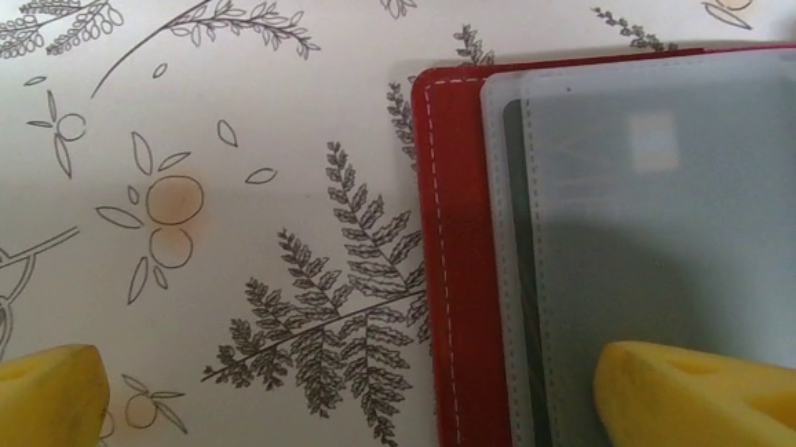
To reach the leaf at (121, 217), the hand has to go left.
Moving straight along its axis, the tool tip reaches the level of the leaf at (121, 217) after 0.030 m.
